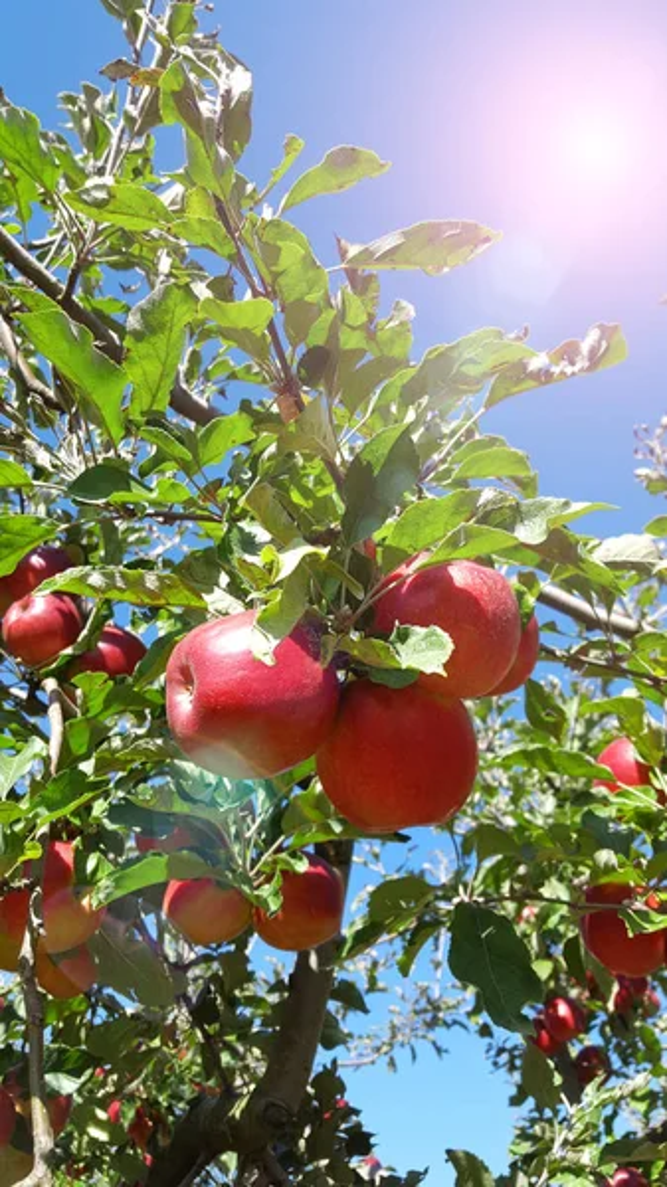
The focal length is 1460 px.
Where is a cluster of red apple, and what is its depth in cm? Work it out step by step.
Location: (361, 715)
Edges: (175, 730), (531, 667)
Span in pixels = √((531 - 175)² + (730 - 667)²) = 362 px
Real span ≈ 16.8 cm
Depth = focal length × real span / span in pixels = 1460 × 16.8 / 362 = 67.8 cm
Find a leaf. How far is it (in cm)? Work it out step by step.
Location: (125, 586)
Edges: (44, 582), (200, 594)
Span in pixels = √((200 - 44)² + (594 - 582)²) = 156 px
Real span ≈ 7.5 cm
Depth = focal length × real span / span in pixels = 1460 × 7.5 / 156 = 70.2 cm
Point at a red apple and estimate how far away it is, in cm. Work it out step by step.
Location: (248, 699)
Edges: (167, 681), (333, 717)
Span in pixels = √((333 - 167)² + (717 - 681)²) = 170 px
Real span ≈ 7.6 cm
Depth = focal length × real span / span in pixels = 1460 × 7.6 / 170 = 65.3 cm
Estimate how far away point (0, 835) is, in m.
0.872
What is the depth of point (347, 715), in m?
0.689
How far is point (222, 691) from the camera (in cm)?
64.3
